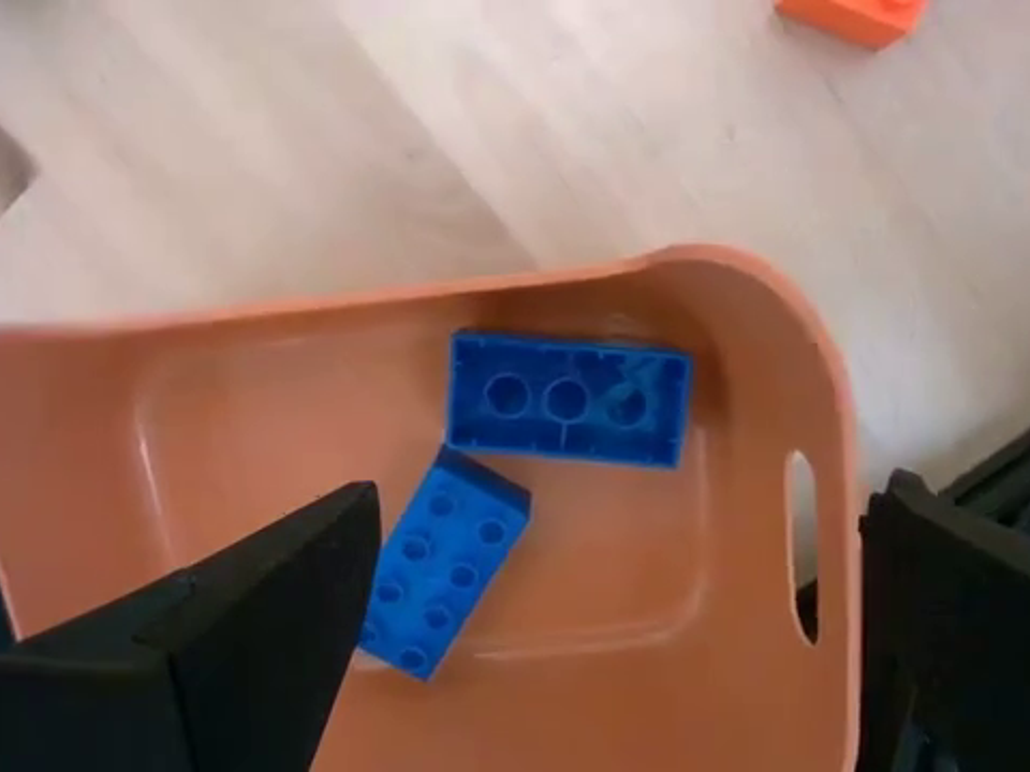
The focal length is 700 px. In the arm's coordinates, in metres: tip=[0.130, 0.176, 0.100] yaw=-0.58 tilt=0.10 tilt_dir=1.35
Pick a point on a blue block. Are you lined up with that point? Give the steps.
Blue block: at (550, 397)
Where the gripper would land: (598, 383)
Offset right in the picture ≈ -0.013 m
Offset up in the picture ≈ -0.005 m
Picture right, in the arm's axes = (cos(yaw), sin(yaw)) = (cos(-0.58), sin(-0.58)) = (0.836, -0.548)
Picture up, in the arm's axes = (-sin(yaw), cos(yaw)) = (0.548, 0.836)
Move = offset right × picture right + offset up × picture up = -0.013 × (0.836, -0.548) + (-0.005) × (0.548, 0.836) = (-0.014, 0.003) m
Target = tip + move = (0.130, 0.176) + (-0.014, 0.003) = (0.116, 0.179) m
Length of the move = √((-0.014)² + 0.003²) = 0.014 m
Lined up (within 0.02 m)? 0.014 < 0.02, so yes
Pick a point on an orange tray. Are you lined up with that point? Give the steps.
Orange tray: at (110, 442)
Where the gripper would land: (598, 383)
Offset right in the picture ≈ -0.143 m
Offset up in the picture ≈ -0.023 m
Picture right, in the arm's axes = (cos(yaw), sin(yaw)) = (cos(-0.58), sin(-0.58)) = (0.836, -0.548)
Picture up, in the arm's axes = (-sin(yaw), cos(yaw)) = (0.548, 0.836)
Move = offset right × picture right + offset up × picture up = -0.143 × (0.836, -0.548) + (-0.023) × (0.548, 0.836) = (-0.132, 0.059) m
Target = tip + move = (0.130, 0.176) + (-0.132, 0.059) = (-0.002, 0.235) m
Length of the move = √((-0.132)² + 0.059²) = 0.145 m
Lined up (within 0.02 m)? 0.145 ≥ 0.02, so no
